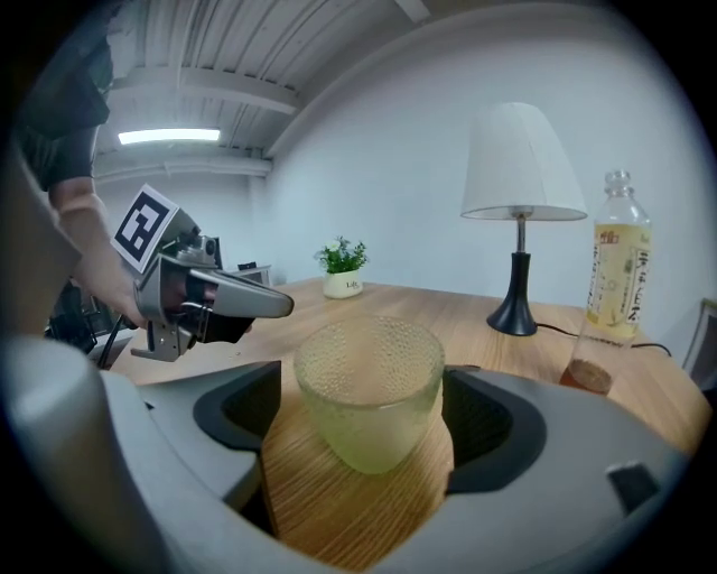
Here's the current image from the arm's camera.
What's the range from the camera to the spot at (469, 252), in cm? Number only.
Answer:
88.9
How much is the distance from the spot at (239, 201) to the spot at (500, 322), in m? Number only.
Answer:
3.925
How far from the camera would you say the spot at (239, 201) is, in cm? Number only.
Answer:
272.5
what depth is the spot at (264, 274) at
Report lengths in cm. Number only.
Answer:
293.5
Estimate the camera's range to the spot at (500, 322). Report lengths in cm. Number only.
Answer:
24.4
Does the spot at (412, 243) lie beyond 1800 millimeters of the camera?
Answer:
no
